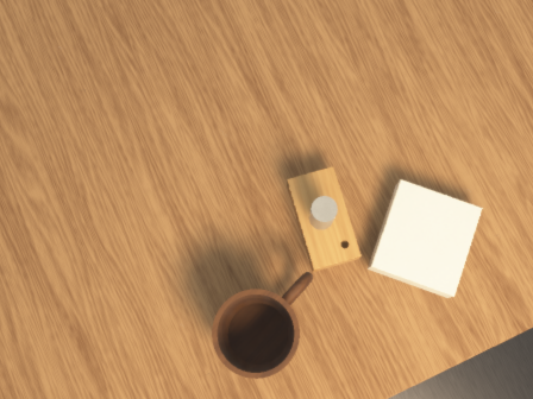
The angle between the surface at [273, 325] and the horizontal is 0°.
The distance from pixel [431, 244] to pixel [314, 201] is 12.5 cm.
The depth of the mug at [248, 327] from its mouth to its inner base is 8.1 cm.
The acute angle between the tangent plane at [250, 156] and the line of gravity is 90°.
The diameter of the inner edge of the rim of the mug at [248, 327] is 6.4 cm.
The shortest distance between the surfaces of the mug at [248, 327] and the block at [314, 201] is 0.8 cm.
